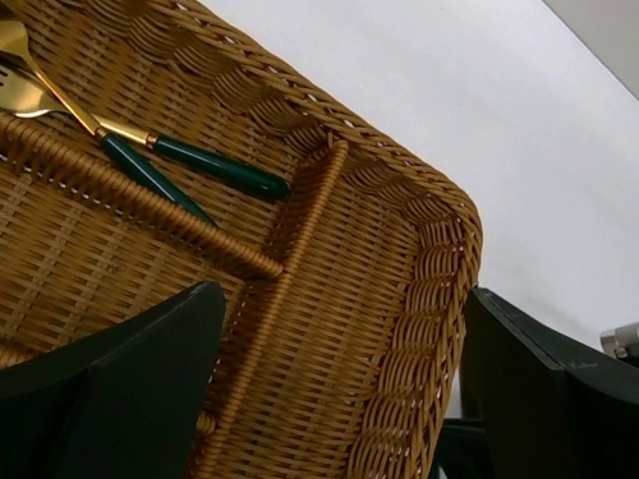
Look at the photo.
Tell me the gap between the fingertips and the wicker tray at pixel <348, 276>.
199 mm
